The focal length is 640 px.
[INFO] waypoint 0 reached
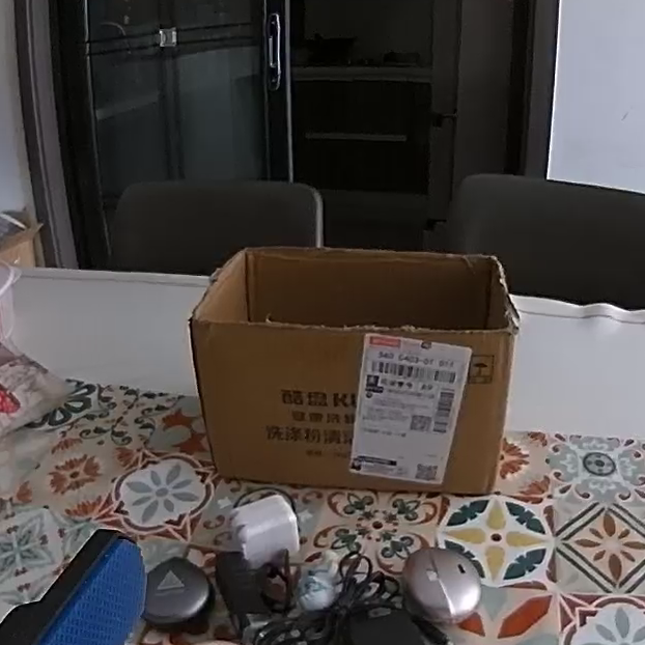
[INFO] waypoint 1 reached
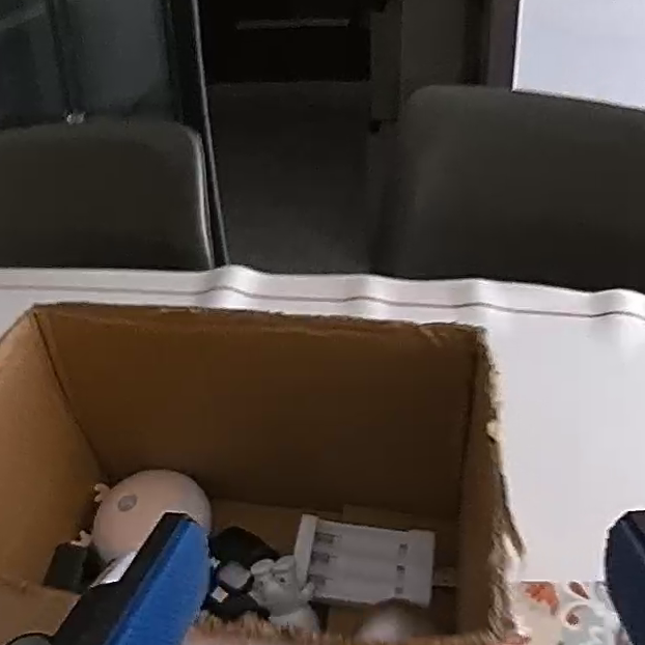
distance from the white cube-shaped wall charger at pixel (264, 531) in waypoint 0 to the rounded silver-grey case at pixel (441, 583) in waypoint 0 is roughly 0.126 m
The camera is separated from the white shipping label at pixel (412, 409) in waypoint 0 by 0.471 m.
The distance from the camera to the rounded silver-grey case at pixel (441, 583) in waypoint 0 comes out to 0.399 m.
